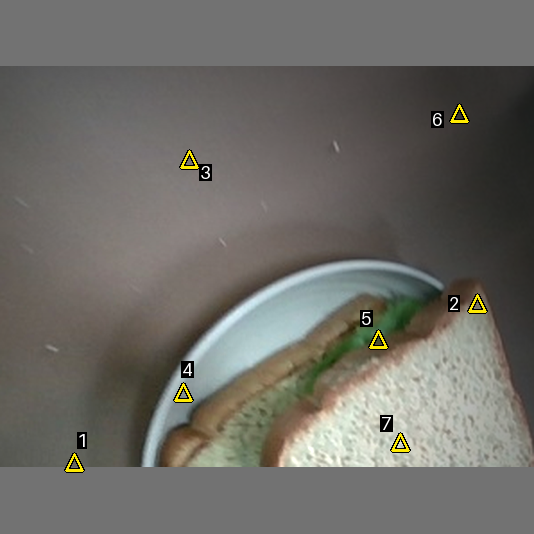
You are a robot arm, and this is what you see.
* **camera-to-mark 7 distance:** 12.4 inches
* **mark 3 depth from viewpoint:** 11.8 inches
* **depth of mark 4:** 12.5 inches
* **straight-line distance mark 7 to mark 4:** 4.1 inches
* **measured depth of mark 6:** 13.7 inches
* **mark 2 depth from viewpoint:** 12.9 inches
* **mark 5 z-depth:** 12.9 inches
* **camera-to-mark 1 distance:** 12.5 inches
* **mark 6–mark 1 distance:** 9.8 inches
